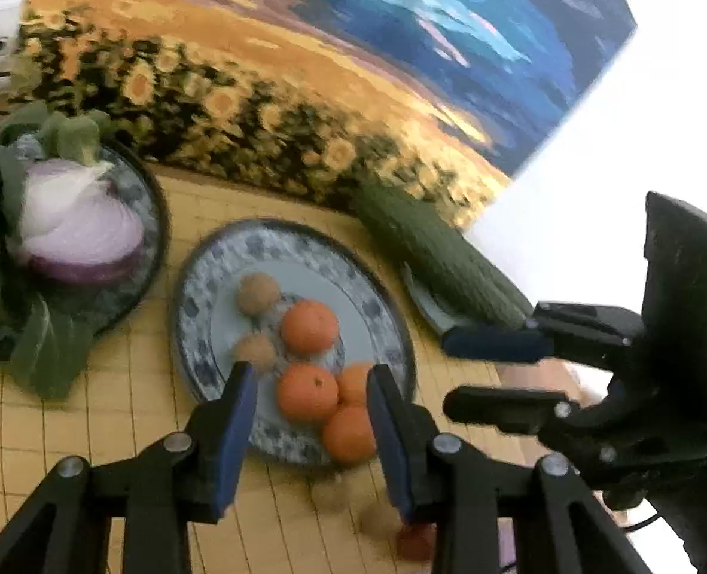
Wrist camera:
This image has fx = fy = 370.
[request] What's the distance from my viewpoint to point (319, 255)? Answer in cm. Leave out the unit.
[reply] 28.1
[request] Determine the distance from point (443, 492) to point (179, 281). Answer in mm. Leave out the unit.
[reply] 170
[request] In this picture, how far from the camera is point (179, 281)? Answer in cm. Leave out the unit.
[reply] 18.5
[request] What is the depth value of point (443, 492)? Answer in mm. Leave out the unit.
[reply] 70
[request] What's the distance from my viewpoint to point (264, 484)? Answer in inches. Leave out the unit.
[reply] 6.9
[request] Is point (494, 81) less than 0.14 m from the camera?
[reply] no
